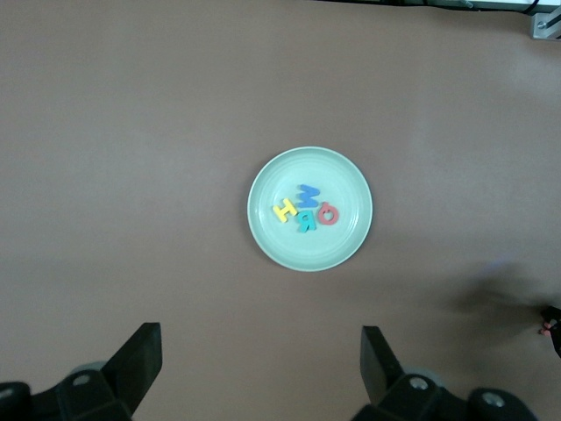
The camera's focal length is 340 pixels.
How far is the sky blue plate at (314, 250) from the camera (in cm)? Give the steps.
Actual span ≈ 20.1 cm
Opposite edges: (266, 165), (354, 253)
Span in the image = √((354 - 266)² + (253 - 165)²) = 124 px
Distance from the camera = focal length × actual span / span in the image = 340 × 20.1 / 124 = 55.1 cm
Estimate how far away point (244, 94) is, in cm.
56.6
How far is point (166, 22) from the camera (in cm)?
56.3
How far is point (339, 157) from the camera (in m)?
0.543
